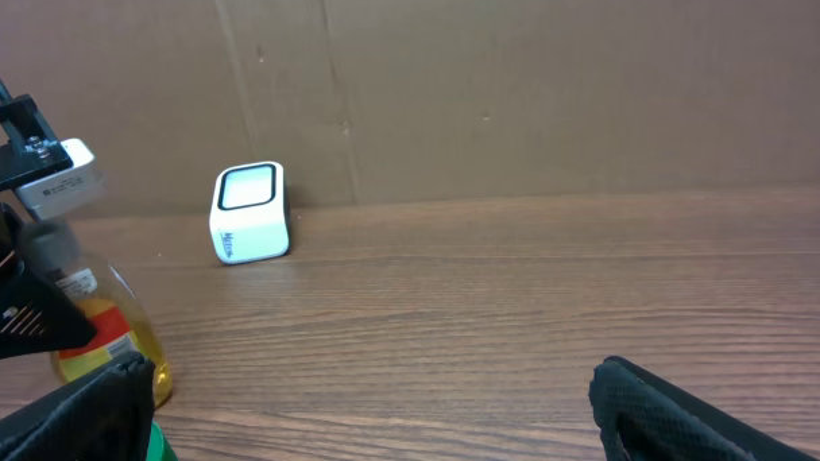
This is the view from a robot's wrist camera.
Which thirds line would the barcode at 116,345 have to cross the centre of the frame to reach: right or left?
right
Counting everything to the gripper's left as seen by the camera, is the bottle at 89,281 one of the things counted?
yes
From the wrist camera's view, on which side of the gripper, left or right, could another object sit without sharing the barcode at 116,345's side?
right
